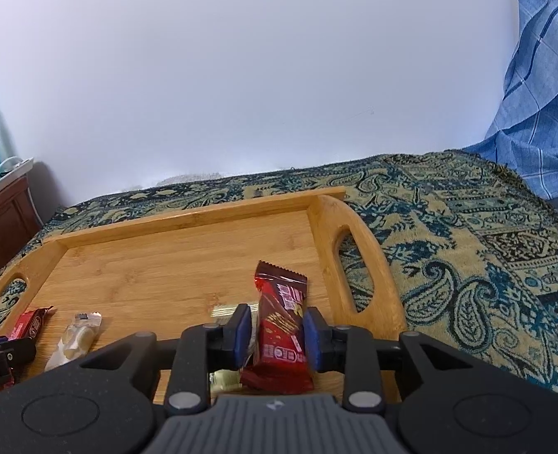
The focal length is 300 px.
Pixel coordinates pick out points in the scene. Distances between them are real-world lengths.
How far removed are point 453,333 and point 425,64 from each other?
1.574ft

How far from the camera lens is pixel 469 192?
0.339 metres

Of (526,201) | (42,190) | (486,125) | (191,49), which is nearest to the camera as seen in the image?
(526,201)

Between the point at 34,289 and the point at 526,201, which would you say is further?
the point at 526,201

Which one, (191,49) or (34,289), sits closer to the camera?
(34,289)

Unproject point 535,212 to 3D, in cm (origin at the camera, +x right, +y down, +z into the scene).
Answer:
(31.6, -2.1, 28.3)

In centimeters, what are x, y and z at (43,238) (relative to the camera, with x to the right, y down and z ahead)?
(-40.7, 1.6, 42.0)

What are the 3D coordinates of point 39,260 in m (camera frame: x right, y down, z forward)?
(-0.283, 0.037, 0.283)

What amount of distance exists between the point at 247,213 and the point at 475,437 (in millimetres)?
294

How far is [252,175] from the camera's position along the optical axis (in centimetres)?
50.3

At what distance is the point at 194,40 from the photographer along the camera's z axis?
1.428 ft

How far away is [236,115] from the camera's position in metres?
0.506

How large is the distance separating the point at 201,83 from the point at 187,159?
0.142 m

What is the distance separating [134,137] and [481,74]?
0.677 metres

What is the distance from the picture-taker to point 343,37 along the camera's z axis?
436mm

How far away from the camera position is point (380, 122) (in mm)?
511

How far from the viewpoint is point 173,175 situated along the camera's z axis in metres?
0.558

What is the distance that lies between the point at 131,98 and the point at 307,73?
31.3cm

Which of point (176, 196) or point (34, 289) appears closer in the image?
point (34, 289)

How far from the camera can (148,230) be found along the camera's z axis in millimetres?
321

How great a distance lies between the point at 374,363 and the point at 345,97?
1.639 ft

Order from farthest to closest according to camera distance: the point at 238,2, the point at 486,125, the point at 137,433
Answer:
the point at 486,125 → the point at 238,2 → the point at 137,433

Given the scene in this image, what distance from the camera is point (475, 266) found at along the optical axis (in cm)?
21.8
